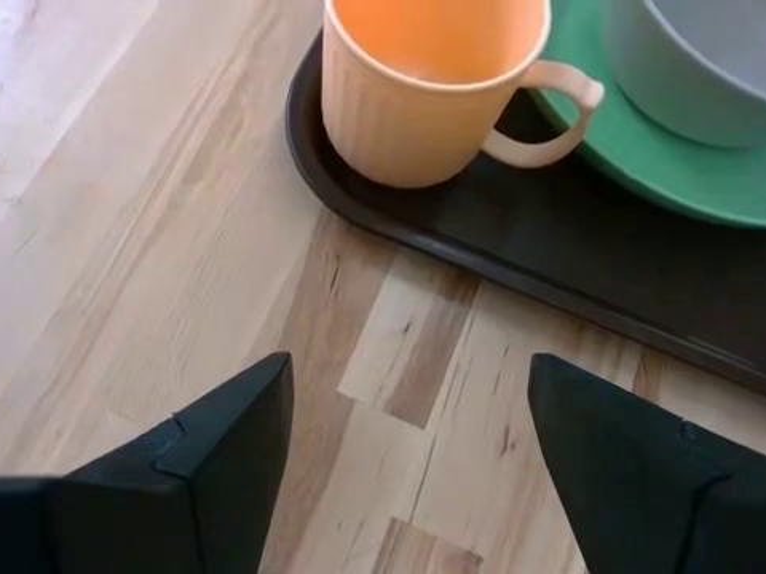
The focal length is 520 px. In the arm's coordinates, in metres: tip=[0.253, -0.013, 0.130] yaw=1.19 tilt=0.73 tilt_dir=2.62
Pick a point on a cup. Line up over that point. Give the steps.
Cup: at (430, 62)
Going straight down, the gripper lands at: (360, 439)
Offset right in the image ≈ 0.031 m
Offset up in the image ≈ 0.185 m
Image right, in the arm's axes = (cos(yaw), sin(yaw)) = (cos(1.19), sin(1.19)) = (0.372, 0.928)
Image up, in the arm's axes = (-sin(yaw), cos(yaw)) = (-0.928, 0.372)
Move = offset right * image right + offset up * image up = 0.031 * (0.372, 0.928) + 0.185 * (-0.928, 0.372) = (-0.160, 0.098) m
Goal = tip + move = (0.253, -0.013) + (-0.160, 0.098) = (0.093, 0.085) m
Distance to move = sqrt((-0.160)^2 + 0.098^2) = 0.188 m
Lined up already (within 0.02 m)? 0.188 >= 0.02, so no
